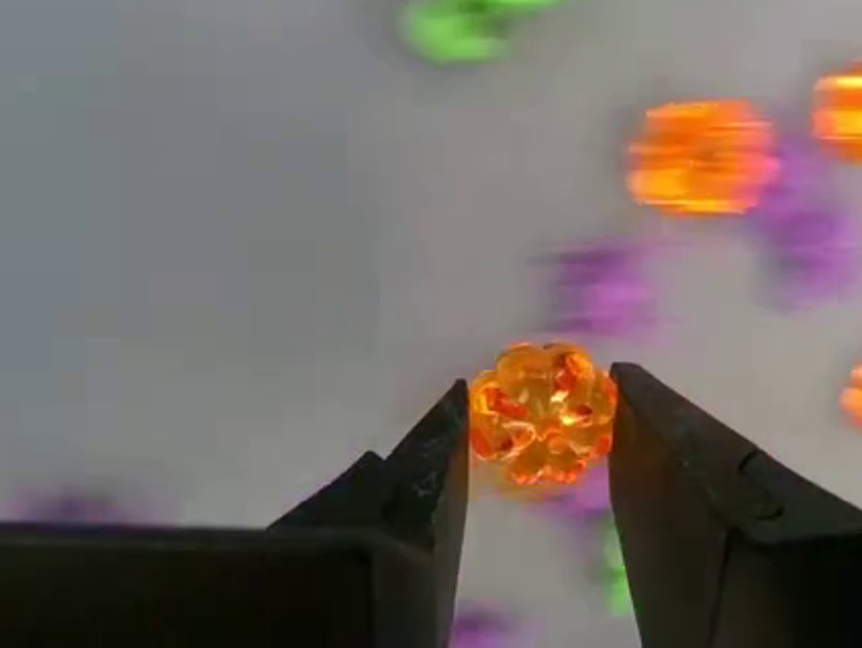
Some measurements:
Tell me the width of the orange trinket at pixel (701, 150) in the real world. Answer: 2.3 centimetres
